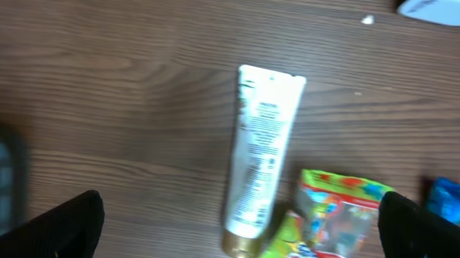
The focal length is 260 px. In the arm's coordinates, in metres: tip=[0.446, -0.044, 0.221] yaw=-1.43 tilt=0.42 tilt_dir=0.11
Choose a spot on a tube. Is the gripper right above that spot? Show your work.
Tube: pixel (269, 88)
Spot straight below the gripper: (233, 135)
Gap right in the image ≈ 0.042 m
Gap up in the image ≈ 0.058 m
Image right, in the arm's axes = (cos(yaw), sin(yaw)) = (cos(-1.43), sin(-1.43)) = (0.140, -0.990)
Image up, in the arm's axes = (-sin(yaw), cos(yaw)) = (0.990, 0.140)
Move = gap right × image right + gap up × image up = 0.042 × (0.140, -0.990) + 0.058 × (0.990, 0.140) = (0.063, -0.033) m
Goal = tip + move = (0.446, -0.044) + (0.063, -0.033) = (0.509, -0.077) m
Distance to move = √(0.063² + (-0.033)²) = 0.071 m
Lined up (within 0.02 m)? 0.071 ≥ 0.02, so no
